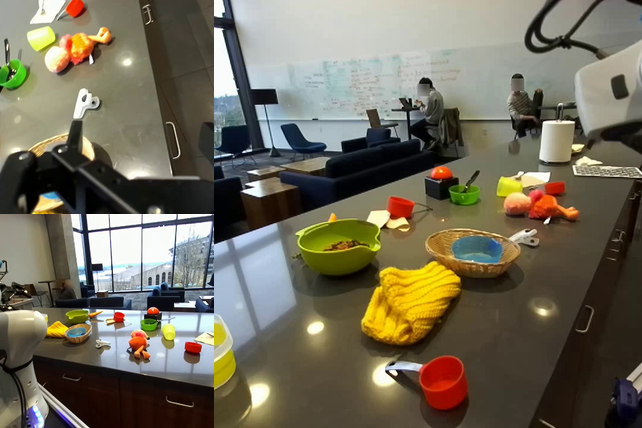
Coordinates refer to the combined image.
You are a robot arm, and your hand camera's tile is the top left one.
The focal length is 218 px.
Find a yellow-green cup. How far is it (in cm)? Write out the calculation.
Position in the image: (40, 38)
Edges: (29, 43), (53, 31)
Size in pixels = sqrt((53 - 29)^2 + (43 - 31)^2) = 27 px
Real size ≈ 10.0 cm
Depth = focal length * real size / size in pixels = 218 * 10.0 / 27 = 80.7 cm
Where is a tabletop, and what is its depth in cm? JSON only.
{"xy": [125, 124], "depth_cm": 51.3}
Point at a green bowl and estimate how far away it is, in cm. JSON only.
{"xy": [22, 74], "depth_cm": 79.3}
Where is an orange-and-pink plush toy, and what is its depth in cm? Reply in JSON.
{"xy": [79, 47], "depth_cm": 64.6}
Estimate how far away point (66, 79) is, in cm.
70.0
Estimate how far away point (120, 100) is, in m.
0.554
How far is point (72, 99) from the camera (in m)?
0.644
